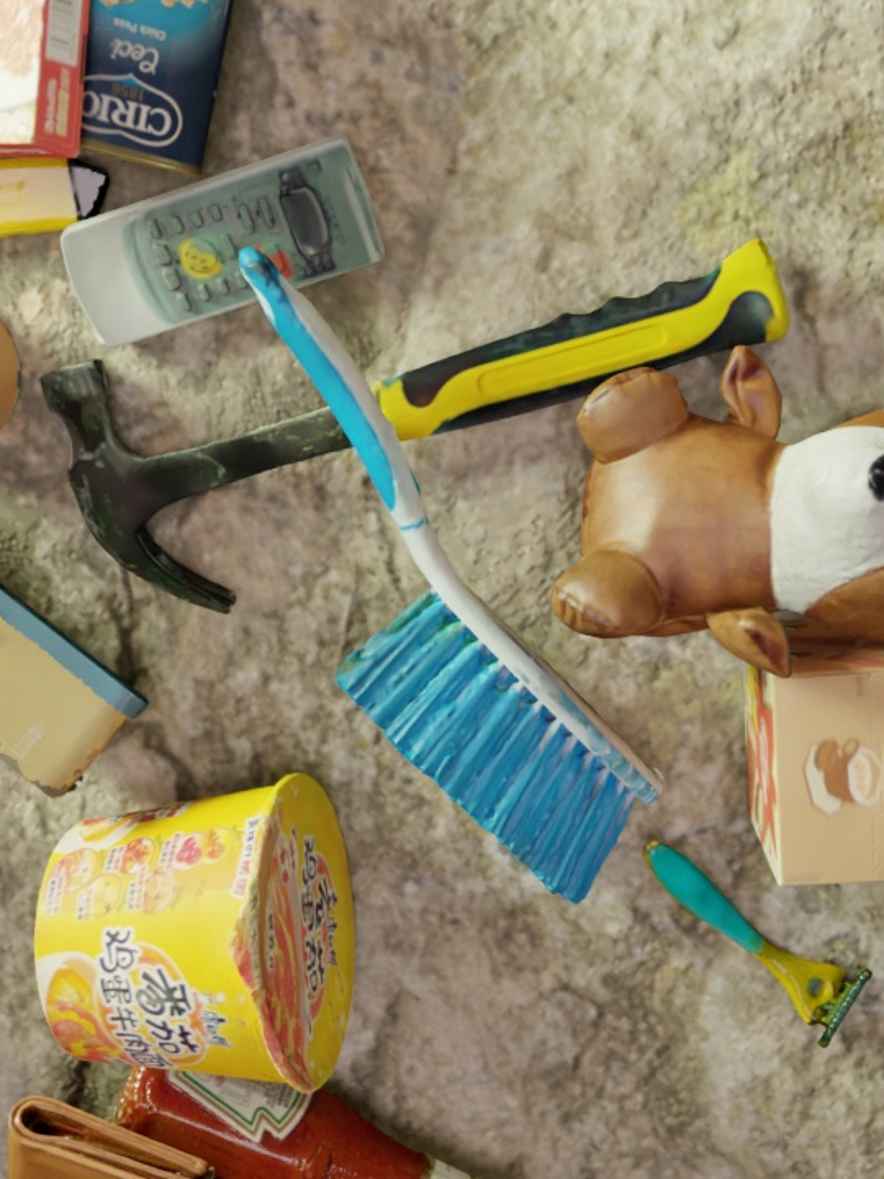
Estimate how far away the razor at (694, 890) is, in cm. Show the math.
Edges: (644, 847), (866, 984)
Physical span across the line of sight ~ 12.3 cm
Span in pixels = sqrt((866 - 644)**2 + (984 - 847)**2) = 261 px
Focal length ~ 1500 px
Distance = focal length * physical span / span in pixels = 1500 * 12.3 / 261 = 70.7 cm
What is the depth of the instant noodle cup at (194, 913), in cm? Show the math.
Edges: (34, 933), (355, 933)
Physical span across the line of sight ~ 14.5 cm
Span in pixels = 355 - 34 = 321 px
Distance = focal length * physical span / span in pixels = 1500 * 14.5 / 321 = 67.8 cm
